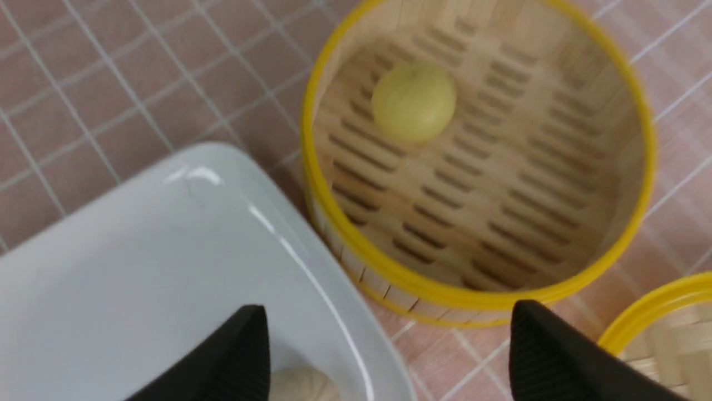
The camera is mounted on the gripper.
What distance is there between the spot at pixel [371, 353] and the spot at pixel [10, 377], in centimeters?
21.7 cm
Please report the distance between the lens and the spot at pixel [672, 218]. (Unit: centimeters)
38.0 cm
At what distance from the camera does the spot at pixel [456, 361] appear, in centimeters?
33.1 cm
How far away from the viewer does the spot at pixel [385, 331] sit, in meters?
0.334 m
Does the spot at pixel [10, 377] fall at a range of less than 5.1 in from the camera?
no
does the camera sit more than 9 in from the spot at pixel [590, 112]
yes
